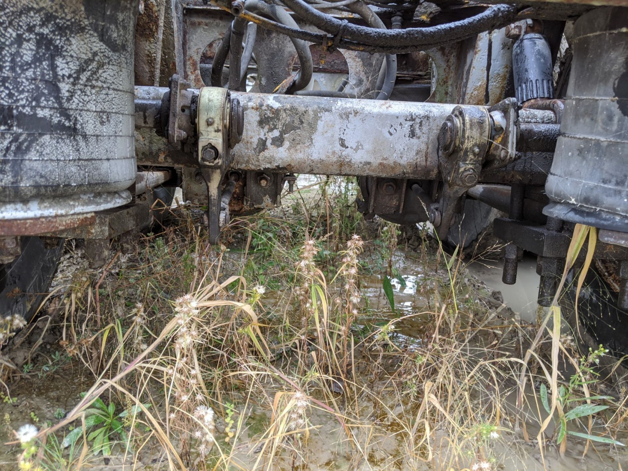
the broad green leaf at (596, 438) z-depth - 87.4 cm
